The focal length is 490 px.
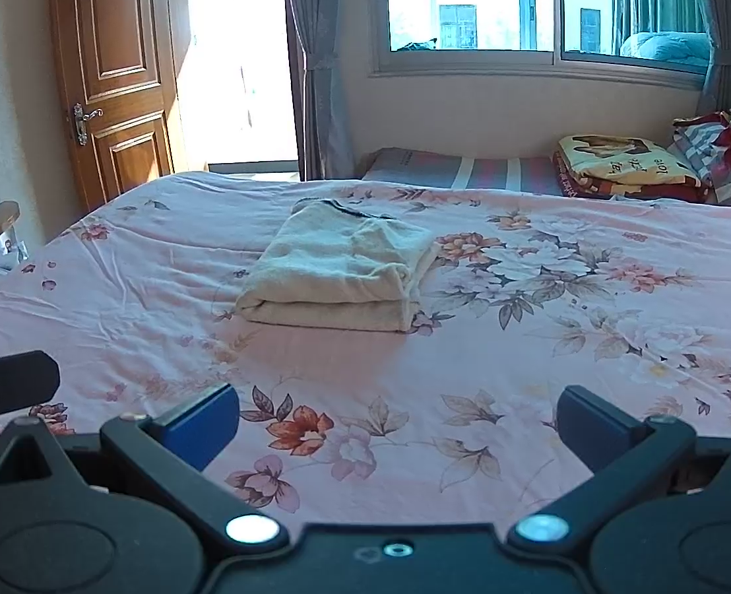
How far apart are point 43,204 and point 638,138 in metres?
2.769

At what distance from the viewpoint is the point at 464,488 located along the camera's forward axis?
0.339 m

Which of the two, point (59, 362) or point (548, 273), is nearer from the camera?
point (59, 362)

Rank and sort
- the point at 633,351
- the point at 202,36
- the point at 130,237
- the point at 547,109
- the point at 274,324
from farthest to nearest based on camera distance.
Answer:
the point at 202,36 > the point at 547,109 > the point at 130,237 > the point at 274,324 > the point at 633,351

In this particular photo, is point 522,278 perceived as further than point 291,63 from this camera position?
No

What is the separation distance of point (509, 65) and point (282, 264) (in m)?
1.894

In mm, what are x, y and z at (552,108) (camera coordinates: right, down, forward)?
(833, -846, 1986)

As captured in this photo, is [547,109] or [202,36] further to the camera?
[202,36]

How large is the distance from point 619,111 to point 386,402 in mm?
2070

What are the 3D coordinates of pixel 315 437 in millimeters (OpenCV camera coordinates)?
(-42, 117, 399)

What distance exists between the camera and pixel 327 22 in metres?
1.939

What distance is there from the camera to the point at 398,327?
52.3 cm

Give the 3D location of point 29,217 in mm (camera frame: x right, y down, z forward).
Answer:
(-1537, -338, 1838)

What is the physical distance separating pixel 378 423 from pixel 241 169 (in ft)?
10.038

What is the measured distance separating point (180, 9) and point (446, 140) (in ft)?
5.632

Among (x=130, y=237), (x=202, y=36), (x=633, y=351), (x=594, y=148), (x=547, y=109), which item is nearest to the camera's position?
(x=633, y=351)

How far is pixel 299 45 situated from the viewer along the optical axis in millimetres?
2143

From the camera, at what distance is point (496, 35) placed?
204.2cm

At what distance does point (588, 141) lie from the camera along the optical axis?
72.78 inches

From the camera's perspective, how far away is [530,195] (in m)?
0.816

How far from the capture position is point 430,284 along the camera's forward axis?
604 mm

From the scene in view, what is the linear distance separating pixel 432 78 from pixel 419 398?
6.532 feet

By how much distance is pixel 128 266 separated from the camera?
2.274 feet
